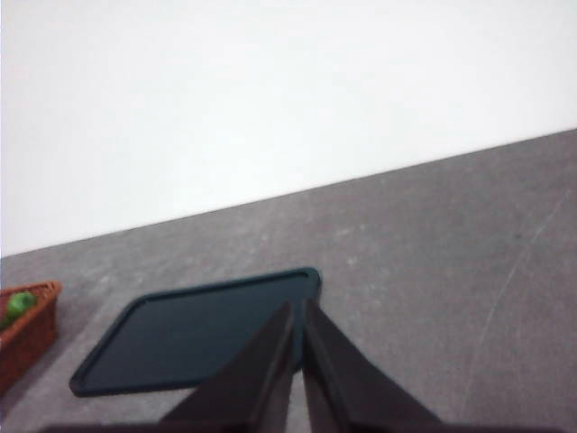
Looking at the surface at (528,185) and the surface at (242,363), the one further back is the surface at (528,185).
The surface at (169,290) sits 55.3 cm from the camera.
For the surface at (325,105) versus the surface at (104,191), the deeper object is the surface at (104,191).
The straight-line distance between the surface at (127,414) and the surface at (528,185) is 54.2 cm.
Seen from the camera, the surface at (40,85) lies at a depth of 74.1 cm.
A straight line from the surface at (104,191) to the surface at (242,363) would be 83.1 cm long.
